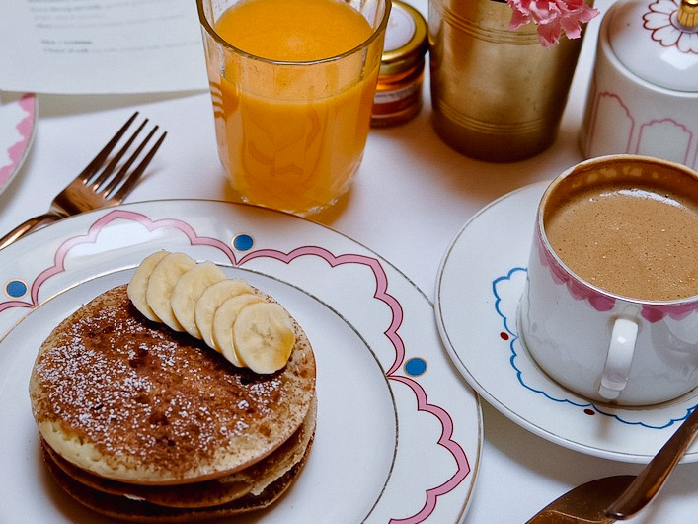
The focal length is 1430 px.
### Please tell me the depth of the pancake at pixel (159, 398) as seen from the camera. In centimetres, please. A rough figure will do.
around 55 cm

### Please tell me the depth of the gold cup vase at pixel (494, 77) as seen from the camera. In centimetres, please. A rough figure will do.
around 64 cm

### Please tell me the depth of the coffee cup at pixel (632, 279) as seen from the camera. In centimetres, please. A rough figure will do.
around 56 cm

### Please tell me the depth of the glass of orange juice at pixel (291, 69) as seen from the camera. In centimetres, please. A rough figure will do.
around 61 cm

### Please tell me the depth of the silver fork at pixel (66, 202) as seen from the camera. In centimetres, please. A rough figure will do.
around 66 cm

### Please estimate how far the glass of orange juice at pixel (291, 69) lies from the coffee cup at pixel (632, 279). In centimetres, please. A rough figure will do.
around 17 cm

